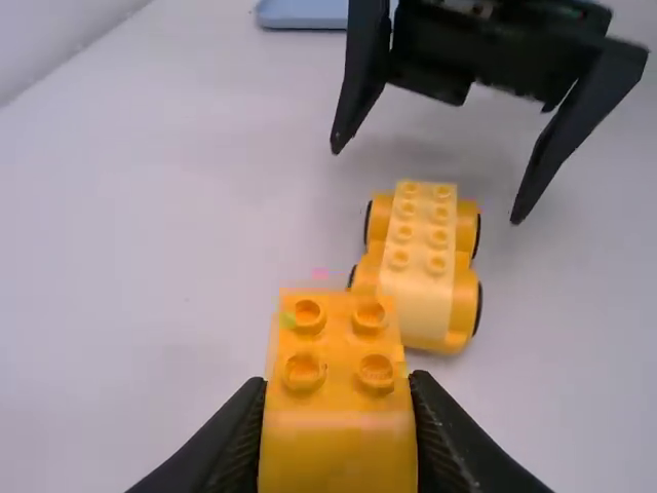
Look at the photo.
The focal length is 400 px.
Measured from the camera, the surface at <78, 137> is 13.1 inches away.
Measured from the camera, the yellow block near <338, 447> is 3.2 inches away.
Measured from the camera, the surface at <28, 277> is 9.2 inches away.
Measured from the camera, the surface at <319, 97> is 14.0 inches away.
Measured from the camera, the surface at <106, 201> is 10.9 inches away.
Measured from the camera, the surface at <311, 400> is 3.3 inches away.
